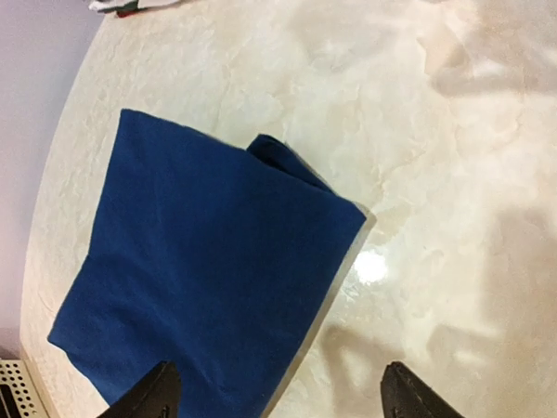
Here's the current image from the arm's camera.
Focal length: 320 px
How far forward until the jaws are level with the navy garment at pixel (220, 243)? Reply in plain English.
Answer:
For the fingertips to be even with the navy garment at pixel (220, 243), the arm must advance 8.4 centimetres.
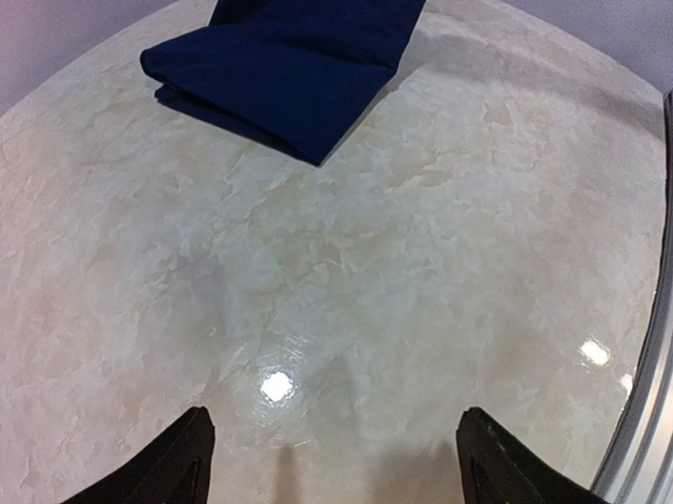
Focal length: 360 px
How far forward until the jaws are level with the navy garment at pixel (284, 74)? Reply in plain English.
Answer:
For the fingertips to be even with the navy garment at pixel (284, 74), the arm must advance 25.0 centimetres.
